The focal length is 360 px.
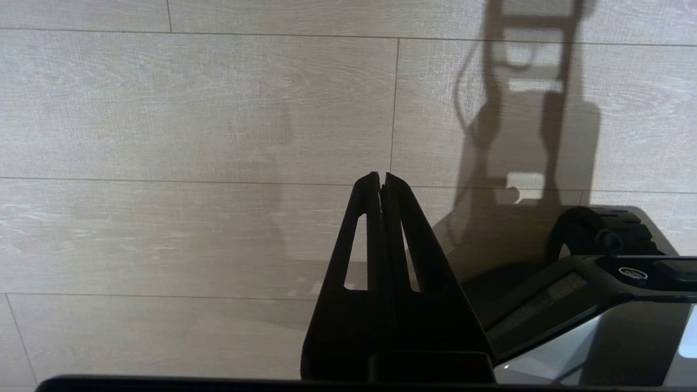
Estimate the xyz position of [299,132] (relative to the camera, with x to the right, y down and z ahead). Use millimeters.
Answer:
(-69, -91, 484)

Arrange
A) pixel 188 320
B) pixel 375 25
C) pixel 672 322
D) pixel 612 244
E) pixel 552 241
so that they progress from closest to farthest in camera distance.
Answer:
pixel 672 322 → pixel 612 244 → pixel 375 25 → pixel 552 241 → pixel 188 320

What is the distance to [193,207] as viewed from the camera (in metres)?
0.521

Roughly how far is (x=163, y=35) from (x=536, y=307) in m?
0.529

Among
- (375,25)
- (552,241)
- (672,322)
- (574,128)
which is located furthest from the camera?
(552,241)

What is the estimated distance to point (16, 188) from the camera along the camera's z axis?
0.513 metres

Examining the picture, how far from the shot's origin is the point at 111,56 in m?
0.452

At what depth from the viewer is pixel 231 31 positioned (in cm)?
44.2

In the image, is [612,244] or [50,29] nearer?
[612,244]

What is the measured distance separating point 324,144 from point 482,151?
220 millimetres

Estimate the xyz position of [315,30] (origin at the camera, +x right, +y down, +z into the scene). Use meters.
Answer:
(-0.044, -0.210, 0.442)

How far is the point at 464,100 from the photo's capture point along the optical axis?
469 millimetres

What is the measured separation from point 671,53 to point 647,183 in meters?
0.174

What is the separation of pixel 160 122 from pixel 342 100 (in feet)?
0.821

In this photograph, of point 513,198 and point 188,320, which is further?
point 188,320

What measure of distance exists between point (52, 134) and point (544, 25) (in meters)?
0.671

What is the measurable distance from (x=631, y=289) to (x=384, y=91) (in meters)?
0.337

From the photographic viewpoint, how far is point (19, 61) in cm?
45.5

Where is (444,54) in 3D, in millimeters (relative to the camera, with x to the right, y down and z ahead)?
(119, -184, 450)

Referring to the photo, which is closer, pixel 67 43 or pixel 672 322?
pixel 672 322

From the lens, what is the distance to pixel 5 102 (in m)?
0.472

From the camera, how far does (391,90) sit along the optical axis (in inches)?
18.32

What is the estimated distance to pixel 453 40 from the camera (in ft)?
1.456
